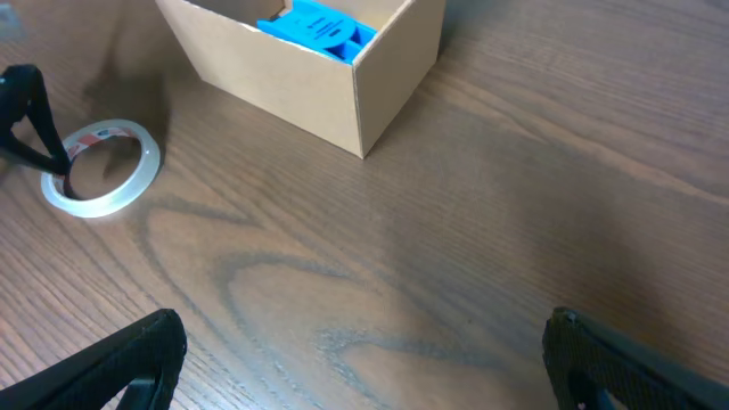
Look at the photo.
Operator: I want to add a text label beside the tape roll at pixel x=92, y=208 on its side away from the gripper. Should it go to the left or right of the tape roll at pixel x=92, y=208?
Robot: left
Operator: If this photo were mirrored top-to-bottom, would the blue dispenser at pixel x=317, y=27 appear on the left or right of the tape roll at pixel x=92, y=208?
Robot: right
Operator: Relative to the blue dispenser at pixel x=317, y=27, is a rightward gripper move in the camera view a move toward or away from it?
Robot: away from
